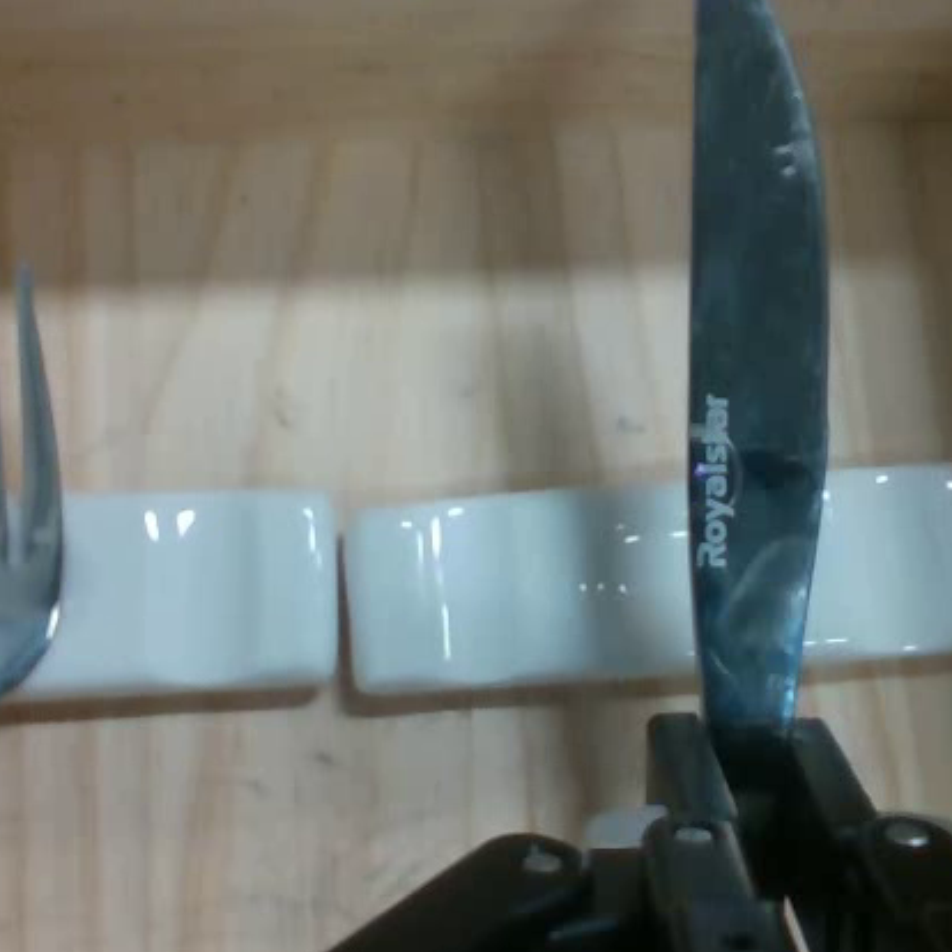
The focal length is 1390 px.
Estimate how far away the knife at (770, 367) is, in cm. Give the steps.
True size ≈ 1.7 cm
Edge pixels: (691, 367), (826, 367)
Apparent size = 826 - 691 = 135 px
Distance = focal length · true size / apparent size = 1390 · 1.7 / 135 = 17.5 cm
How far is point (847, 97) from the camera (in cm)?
26.6
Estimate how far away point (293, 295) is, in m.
0.258
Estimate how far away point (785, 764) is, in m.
0.170
